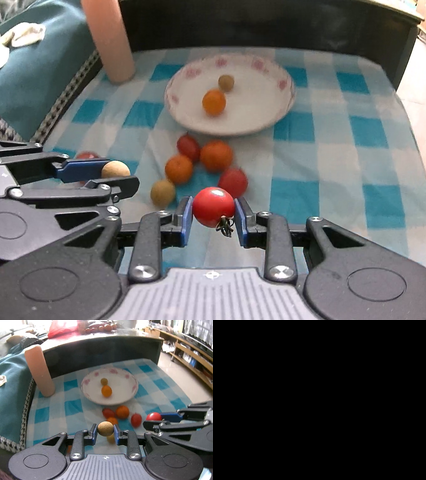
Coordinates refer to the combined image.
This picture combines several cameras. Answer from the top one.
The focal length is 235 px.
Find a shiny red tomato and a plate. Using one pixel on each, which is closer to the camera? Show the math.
Shiny red tomato: pixel (213, 206), depth ≈ 13.4 cm
Plate: pixel (280, 77), depth ≈ 33.0 cm
Compare the depths: 13.4 < 33.0
Answer: shiny red tomato
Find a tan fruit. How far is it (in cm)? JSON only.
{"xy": [115, 169], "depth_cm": 18.2}
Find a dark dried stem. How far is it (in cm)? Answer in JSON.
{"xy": [225, 225], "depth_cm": 13.2}
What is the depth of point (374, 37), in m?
0.329
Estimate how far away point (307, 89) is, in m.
0.344
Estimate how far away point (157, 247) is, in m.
0.070
